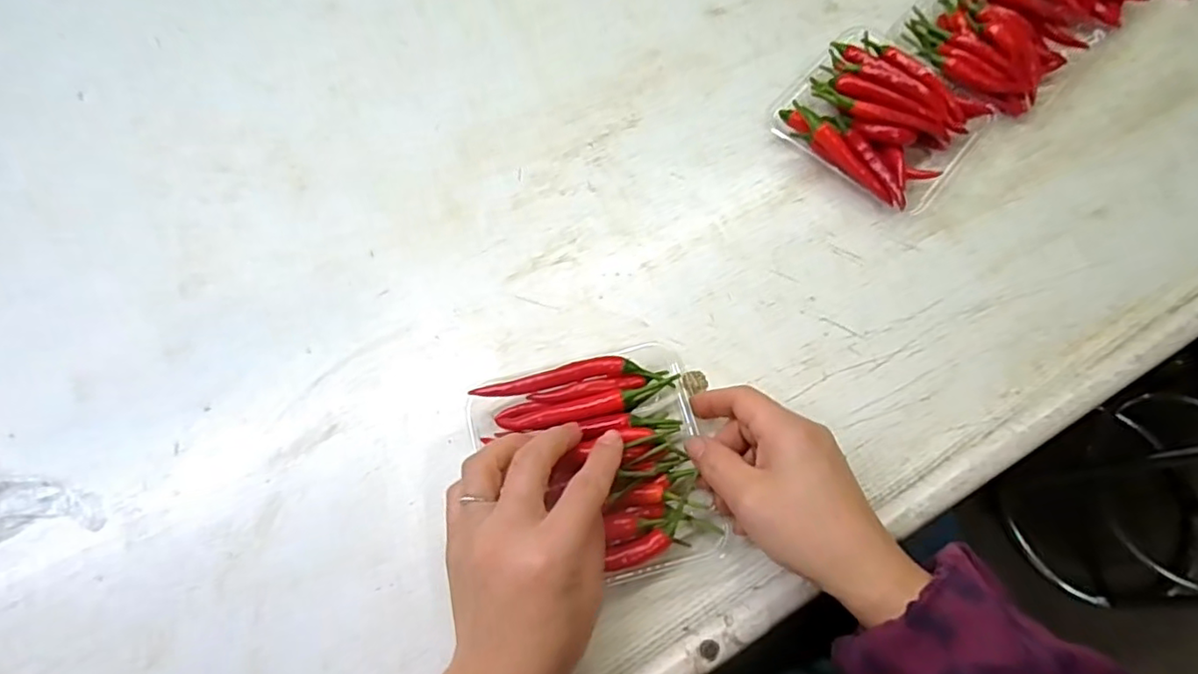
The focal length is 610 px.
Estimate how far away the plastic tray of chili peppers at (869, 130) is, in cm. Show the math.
Opposite edges: (810, 68), (956, 163)
Actual size: about 12.5 cm
Size in pixels = sqrt((956 - 810)^2 + (163 - 68)^2) = 174 px
Depth = focal length * actual size / size in pixels = 610 * 12.5 / 174 = 43.8 cm
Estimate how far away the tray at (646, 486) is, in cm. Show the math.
Opposite edges: (473, 444), (707, 387)
Actual size: about 13.7 cm
Size in pixels = sqrt((707 - 473)^2 + (444 - 387)^2) = 241 px
Depth = focal length * actual size / size in pixels = 610 * 13.7 / 241 = 34.7 cm
